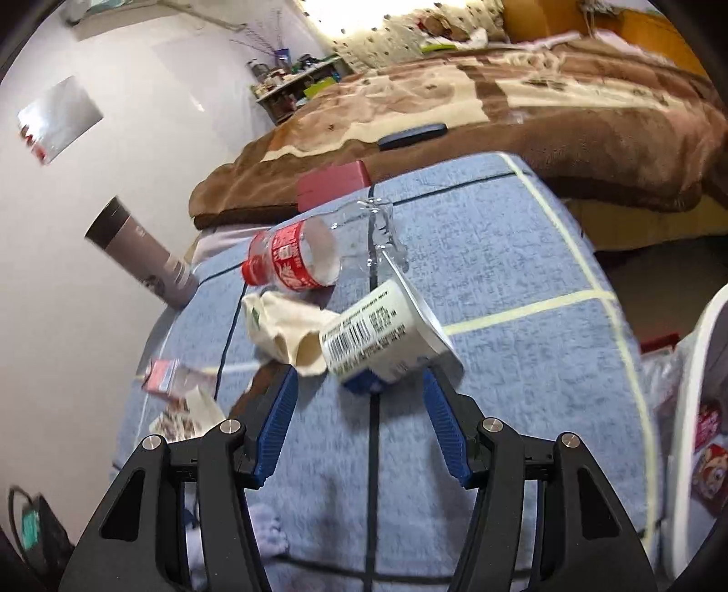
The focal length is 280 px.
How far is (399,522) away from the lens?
0.113 m

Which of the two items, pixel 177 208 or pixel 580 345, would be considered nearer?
pixel 580 345

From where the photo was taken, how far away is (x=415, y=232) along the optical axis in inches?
9.17

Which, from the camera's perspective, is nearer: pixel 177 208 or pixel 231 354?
pixel 231 354

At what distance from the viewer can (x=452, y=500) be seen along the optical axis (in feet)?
0.362

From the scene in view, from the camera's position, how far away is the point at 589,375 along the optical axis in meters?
0.108

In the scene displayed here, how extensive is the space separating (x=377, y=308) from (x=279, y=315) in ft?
0.335

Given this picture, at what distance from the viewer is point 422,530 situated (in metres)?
0.106

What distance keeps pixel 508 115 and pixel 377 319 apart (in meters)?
0.525

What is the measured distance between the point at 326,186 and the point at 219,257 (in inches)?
7.56

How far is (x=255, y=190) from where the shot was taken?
558 mm

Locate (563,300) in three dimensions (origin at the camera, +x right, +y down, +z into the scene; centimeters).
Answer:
(12.7, -0.2, 13.8)

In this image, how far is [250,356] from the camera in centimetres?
23.7

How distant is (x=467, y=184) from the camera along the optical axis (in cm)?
24.1

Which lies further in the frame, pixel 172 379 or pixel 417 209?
pixel 417 209

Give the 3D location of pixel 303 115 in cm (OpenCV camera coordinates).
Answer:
(-16.8, -59.1, 73.6)

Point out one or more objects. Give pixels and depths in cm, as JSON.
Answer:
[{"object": "red box", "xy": [332, 182], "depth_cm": 36.2}, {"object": "white yoghurt cup", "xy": [382, 337], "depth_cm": 13.3}]

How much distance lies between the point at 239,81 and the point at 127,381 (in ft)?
6.895
